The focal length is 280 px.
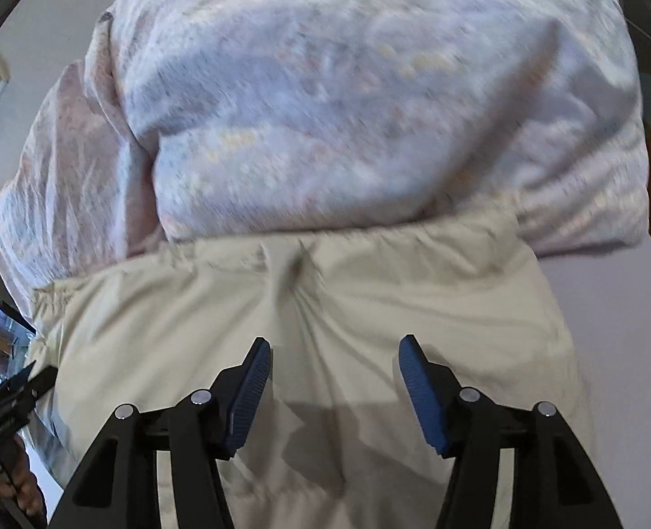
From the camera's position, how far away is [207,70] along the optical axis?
0.578 ft

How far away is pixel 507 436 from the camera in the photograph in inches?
2.28

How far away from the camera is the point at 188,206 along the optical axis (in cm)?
25.1

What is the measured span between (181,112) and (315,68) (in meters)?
0.135

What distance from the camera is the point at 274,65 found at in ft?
0.543

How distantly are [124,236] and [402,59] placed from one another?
35.9cm

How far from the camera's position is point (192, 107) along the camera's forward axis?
0.663ft

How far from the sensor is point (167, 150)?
23.0 cm

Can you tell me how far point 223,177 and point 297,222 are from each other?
83mm

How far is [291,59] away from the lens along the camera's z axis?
160 mm

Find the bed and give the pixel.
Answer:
(628, 339)

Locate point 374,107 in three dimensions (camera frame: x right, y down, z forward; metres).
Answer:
(0.033, -0.108, 0.168)

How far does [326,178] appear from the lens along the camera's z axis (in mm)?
212

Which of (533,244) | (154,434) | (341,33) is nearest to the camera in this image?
(154,434)

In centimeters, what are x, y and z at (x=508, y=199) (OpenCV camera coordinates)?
(16.0, -5.9, 20.1)

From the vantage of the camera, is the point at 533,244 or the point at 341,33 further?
the point at 533,244

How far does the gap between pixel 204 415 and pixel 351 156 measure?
0.185 meters

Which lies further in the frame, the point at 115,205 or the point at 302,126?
the point at 115,205
